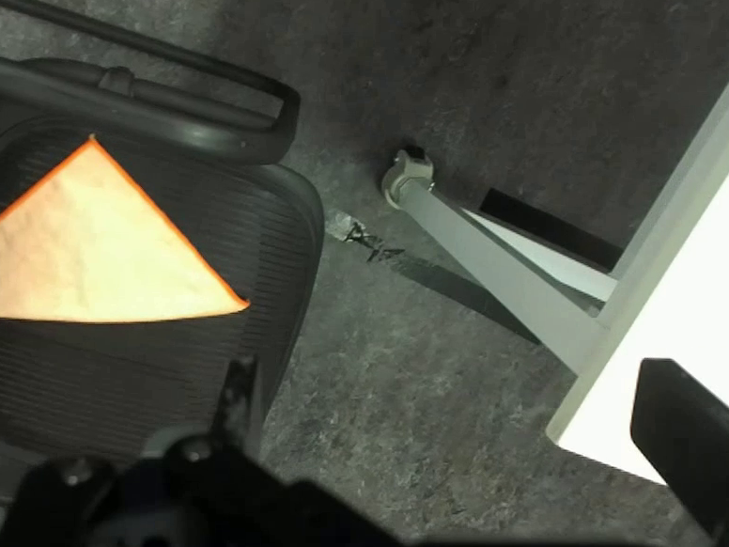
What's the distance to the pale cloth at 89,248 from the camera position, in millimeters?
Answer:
roughly 778 mm
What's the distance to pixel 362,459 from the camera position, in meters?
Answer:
roughly 1.472 m
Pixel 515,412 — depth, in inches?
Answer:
roughly 59.4 in
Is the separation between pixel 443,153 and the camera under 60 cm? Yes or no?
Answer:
no
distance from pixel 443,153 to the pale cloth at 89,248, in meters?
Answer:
roughly 0.727 m
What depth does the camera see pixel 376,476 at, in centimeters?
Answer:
roughly 149.1 cm
